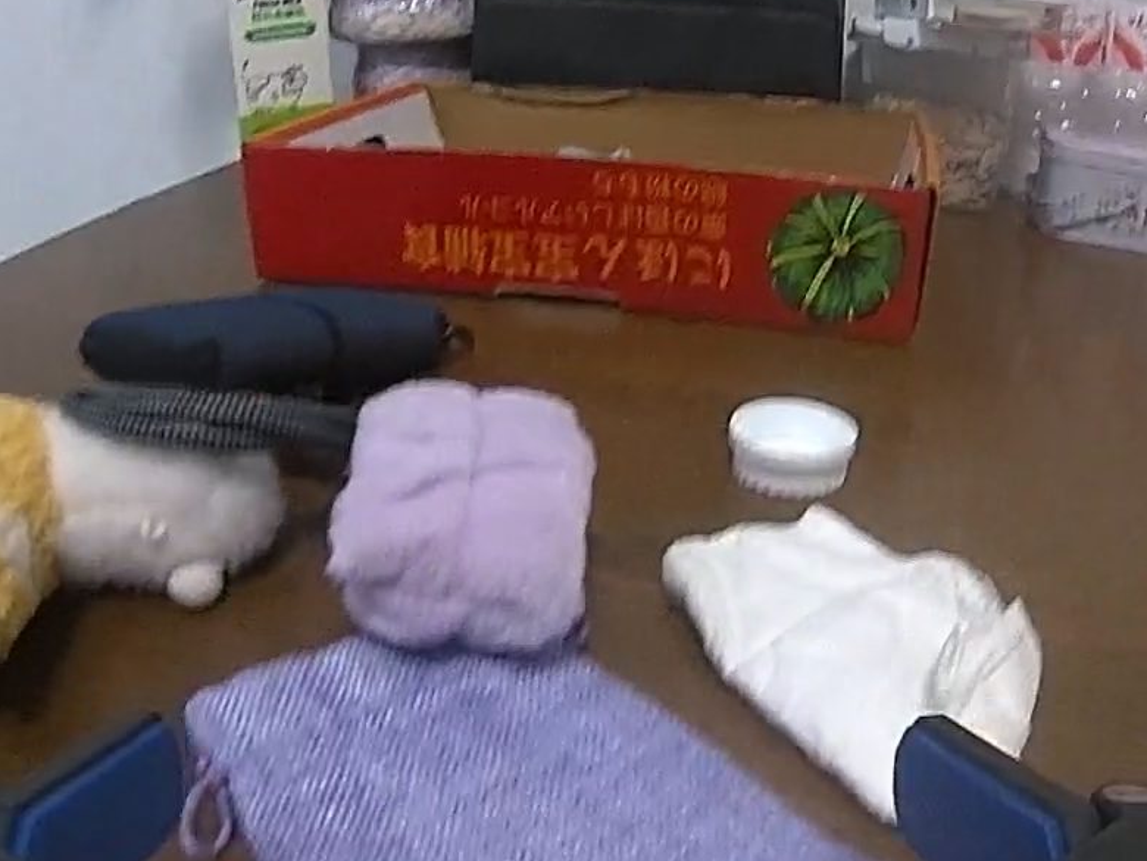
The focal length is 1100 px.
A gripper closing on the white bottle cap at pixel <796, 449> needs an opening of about 3.9 cm.
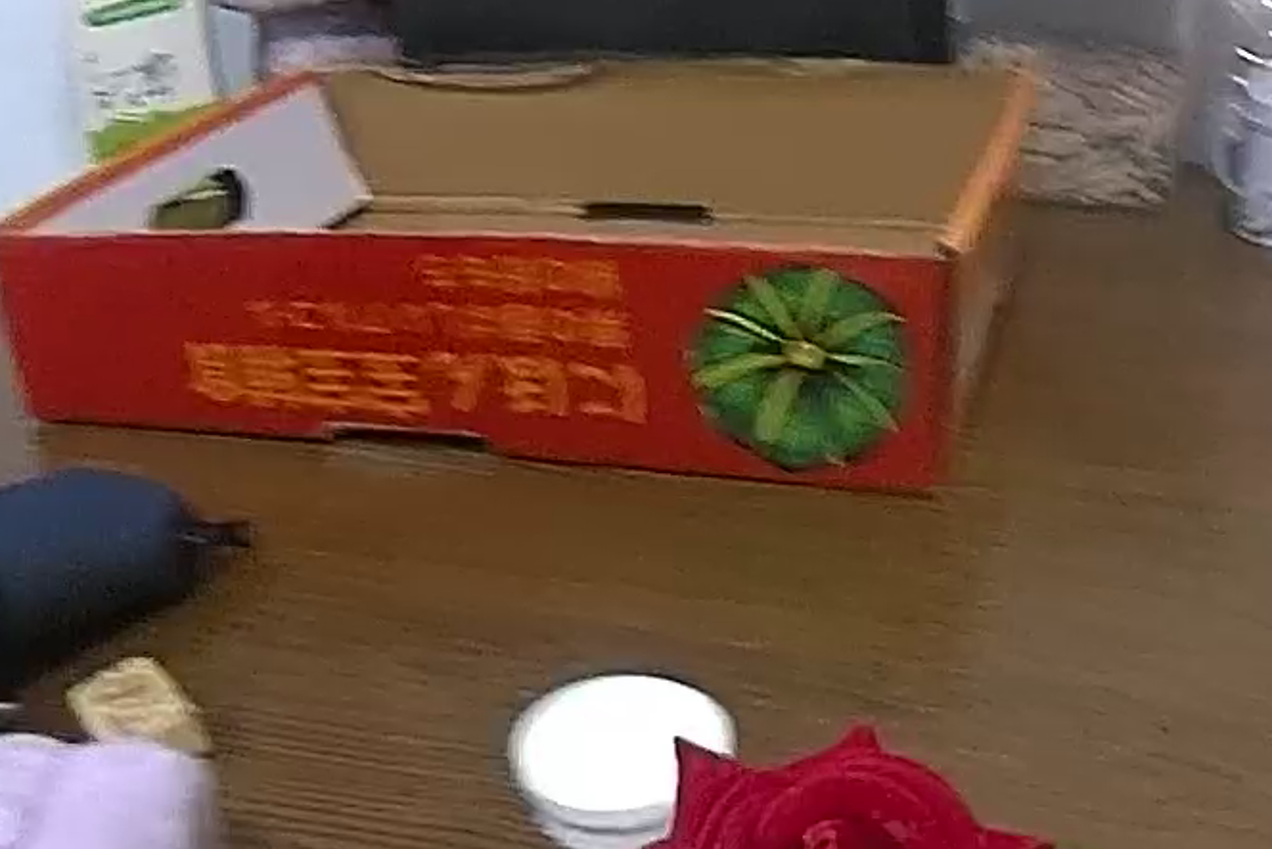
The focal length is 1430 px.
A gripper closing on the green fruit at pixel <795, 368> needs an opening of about 5.7 cm.
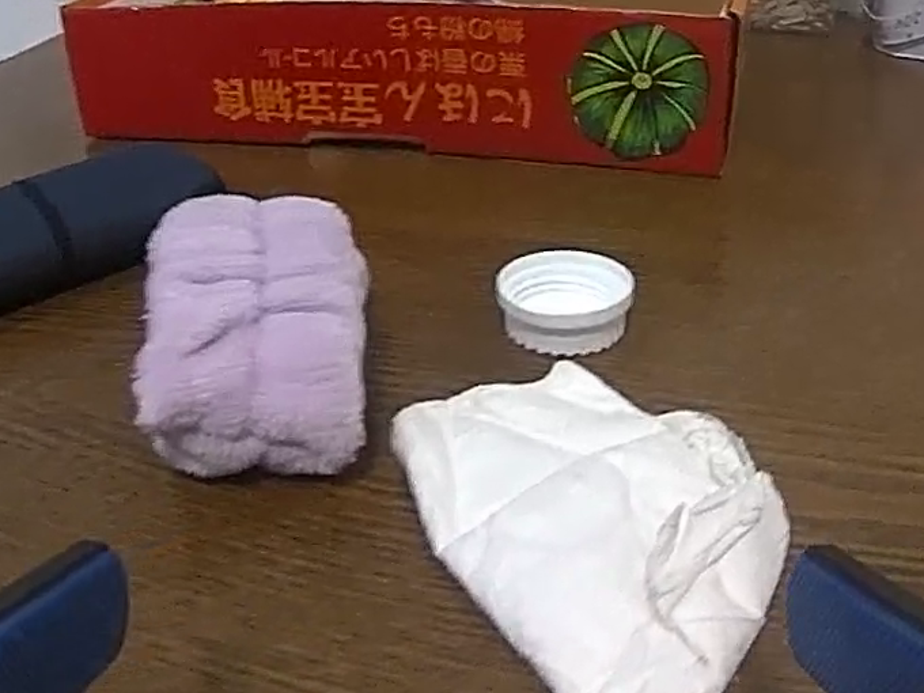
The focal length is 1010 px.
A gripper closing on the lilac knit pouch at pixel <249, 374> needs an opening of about 5.4 cm.
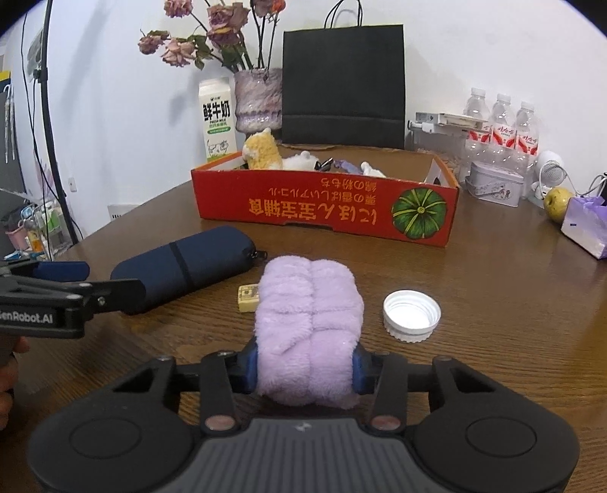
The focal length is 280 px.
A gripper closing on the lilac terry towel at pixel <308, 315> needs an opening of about 4.7 cm.
